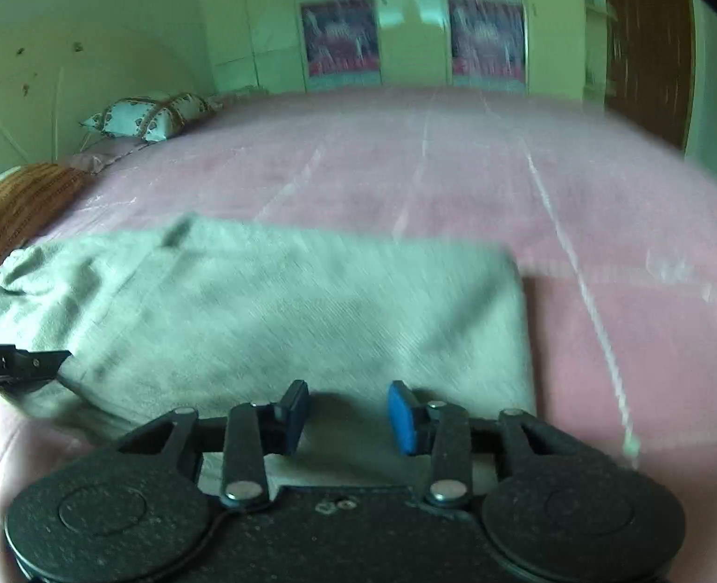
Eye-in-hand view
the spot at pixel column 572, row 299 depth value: 22.0cm.
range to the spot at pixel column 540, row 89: 157.5cm.
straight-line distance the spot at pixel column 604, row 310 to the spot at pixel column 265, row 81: 223.1cm.
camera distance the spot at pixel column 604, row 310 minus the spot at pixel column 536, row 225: -9.2cm.
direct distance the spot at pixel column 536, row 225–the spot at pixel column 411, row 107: 54.9cm.
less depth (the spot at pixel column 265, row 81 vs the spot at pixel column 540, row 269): The spot at pixel column 540, row 269.
